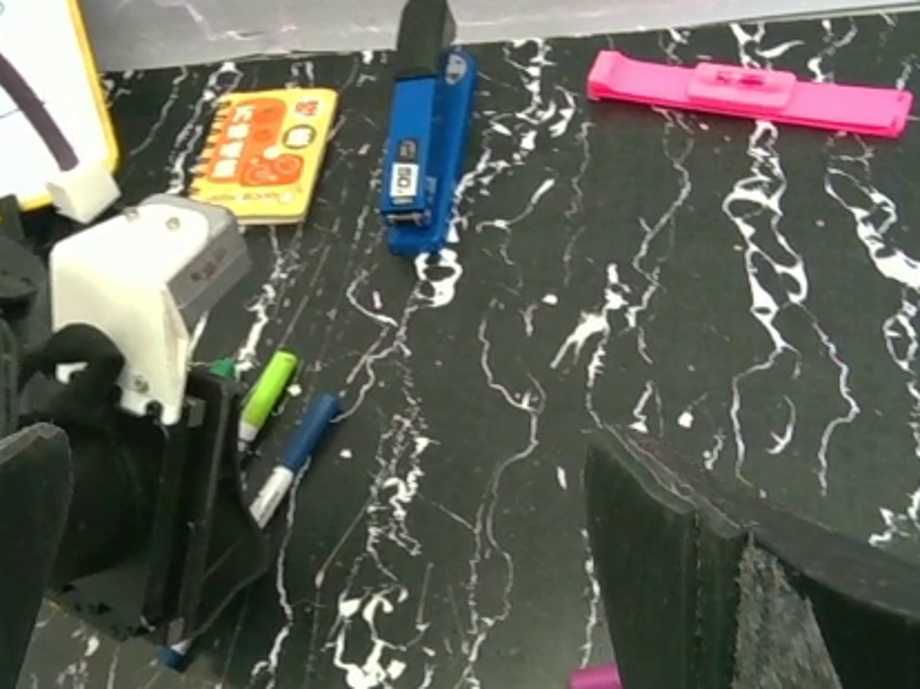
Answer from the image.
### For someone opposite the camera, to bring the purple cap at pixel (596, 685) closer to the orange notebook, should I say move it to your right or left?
Right

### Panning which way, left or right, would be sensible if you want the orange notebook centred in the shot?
Left

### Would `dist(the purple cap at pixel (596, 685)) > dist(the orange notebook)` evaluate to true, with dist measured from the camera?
No

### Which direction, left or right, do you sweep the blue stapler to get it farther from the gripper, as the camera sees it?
Right

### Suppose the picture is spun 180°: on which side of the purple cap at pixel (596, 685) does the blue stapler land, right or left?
Right

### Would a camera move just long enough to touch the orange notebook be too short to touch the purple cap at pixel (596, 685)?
No

